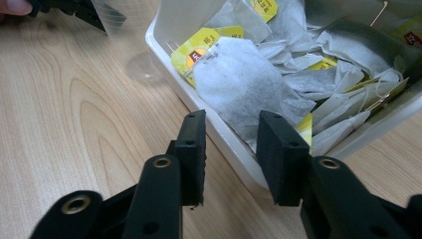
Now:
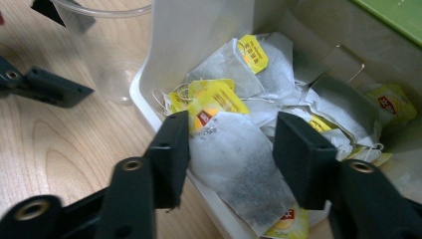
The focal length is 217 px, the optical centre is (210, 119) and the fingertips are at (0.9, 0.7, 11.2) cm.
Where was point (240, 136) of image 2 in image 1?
[241, 60]
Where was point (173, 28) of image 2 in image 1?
out of view
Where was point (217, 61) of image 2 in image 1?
[226, 10]
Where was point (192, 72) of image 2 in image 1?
[204, 25]
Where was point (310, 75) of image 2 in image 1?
[325, 20]
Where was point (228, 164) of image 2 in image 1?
[229, 87]
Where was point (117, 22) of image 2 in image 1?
out of view
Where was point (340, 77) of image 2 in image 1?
[362, 21]
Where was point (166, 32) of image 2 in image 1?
out of view
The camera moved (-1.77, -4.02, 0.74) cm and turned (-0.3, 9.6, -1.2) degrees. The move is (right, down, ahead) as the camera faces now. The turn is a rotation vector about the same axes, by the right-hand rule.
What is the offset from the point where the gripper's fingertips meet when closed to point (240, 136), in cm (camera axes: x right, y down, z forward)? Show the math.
Same point in image 1: (241, 60)
Lens distortion: small
Without the rotation = (241, 60) rotated by (0.3, -9.6, 1.2) degrees = (206, 60)
Parallax in y = 60 - 136 = -76 px
Pixels from centre = 60 - 119 = -59 px
Depth = (focal length * move down - pixels from centre * move ahead) / parallax = (217 * (-4.02) - (-59) * 0.74) / (-76) = (-872.34 - (-43.66)) / (-76) = -828.68 / (-76) = 10.9 cm
Right of the camera = (x - centre x) * depth / focal length = (240 - 210) * 10.9 / 217 = 1.5 cm
Down from the camera = (y - centre y) * depth / focal length = (136 - 119) * 10.9 / 217 = 0.9 cm
Offset = (right, down, depth) - fingertips = (1.5, 0.9, 10.9) - (0.9, 0.7, 11.2) = (0.6, 0.2, -0.3) cm
Is that point where the fingertips would close? yes
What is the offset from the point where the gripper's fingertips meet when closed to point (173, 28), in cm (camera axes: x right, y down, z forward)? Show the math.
Same point in image 1: out of view, so can't triangulate
Depth by eye ~ 11.8 cm
Right of the camera = (x - centre x) * depth / focal length = (173 - 210) * 11.8 / 217 = -2.0 cm
Down from the camera = (y - centre y) * depth / focal length = (28 - 119) * 11.8 / 217 = -4.9 cm
Offset = (right, down, depth) - fingertips = (-2.0, -4.9, 11.8) - (0.9, 0.7, 11.2) = (-2.9, -5.6, 0.6) cm
Is that point where the fingertips would close? no
